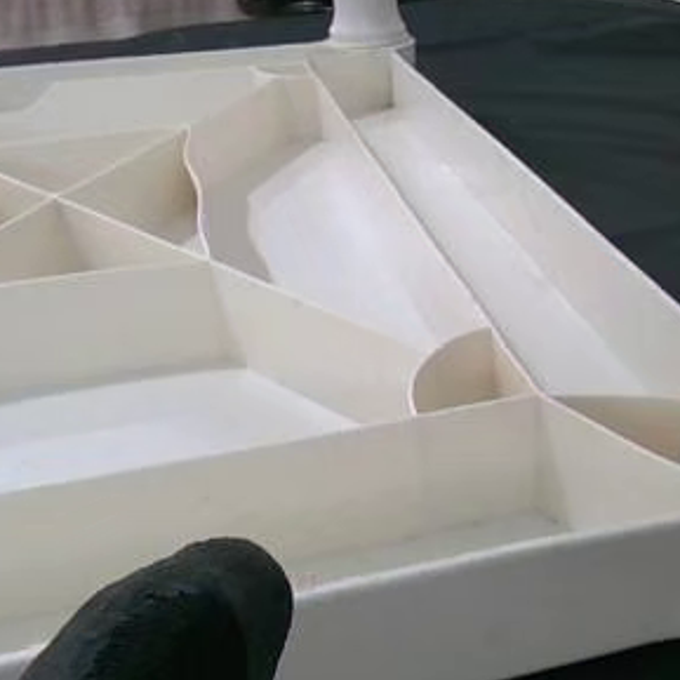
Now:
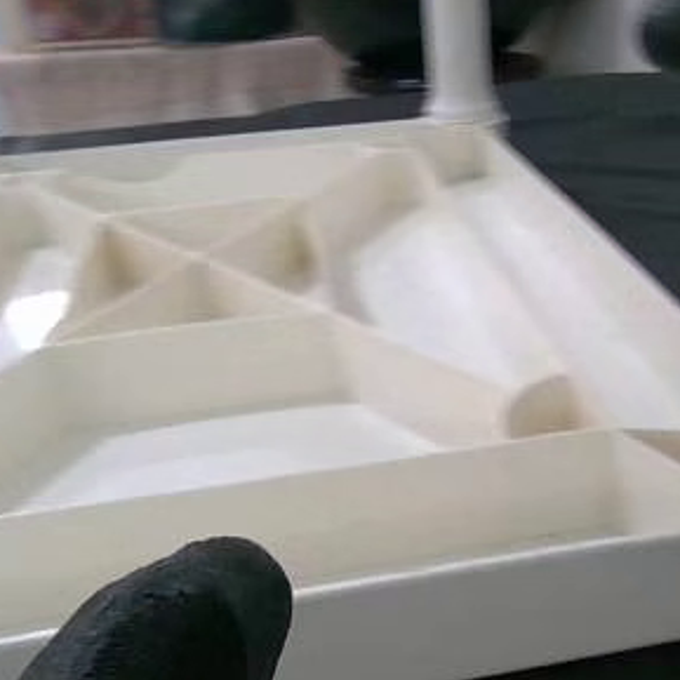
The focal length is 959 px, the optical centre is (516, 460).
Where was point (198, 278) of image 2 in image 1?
[57, 223]
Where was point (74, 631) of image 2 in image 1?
on the gripper
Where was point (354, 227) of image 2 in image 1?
[244, 162]
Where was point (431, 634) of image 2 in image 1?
[335, 660]
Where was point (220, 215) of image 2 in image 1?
[86, 149]
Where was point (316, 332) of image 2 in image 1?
[197, 285]
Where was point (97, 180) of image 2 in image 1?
out of view
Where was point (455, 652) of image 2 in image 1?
out of view
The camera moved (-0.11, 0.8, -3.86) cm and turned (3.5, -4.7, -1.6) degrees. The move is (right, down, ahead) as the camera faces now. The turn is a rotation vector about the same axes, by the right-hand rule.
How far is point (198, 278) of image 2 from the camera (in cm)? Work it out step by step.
Match in image 1: (57, 223)
Lens distortion: small
Without the rotation = (57, 223) rotated by (-3.5, 4.7, 1.6) degrees = (161, 280)
Shift in x = 161 - 198 = -37 px
Pixels from centre = 161 - 516 = -355 px
Depth = (focal length × move right - pixels from centre × move ahead) / shift = (959 × (-0.11) - (-355) × (-3.86)) / (-37) = (-105.49 - 1370.3) / (-37) = -1475.79 / (-37) = 39.9 cm
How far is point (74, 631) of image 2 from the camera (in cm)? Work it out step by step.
Match in image 1: it moves with the camera, so can't triangulate
Depth ≈ 7.4 cm
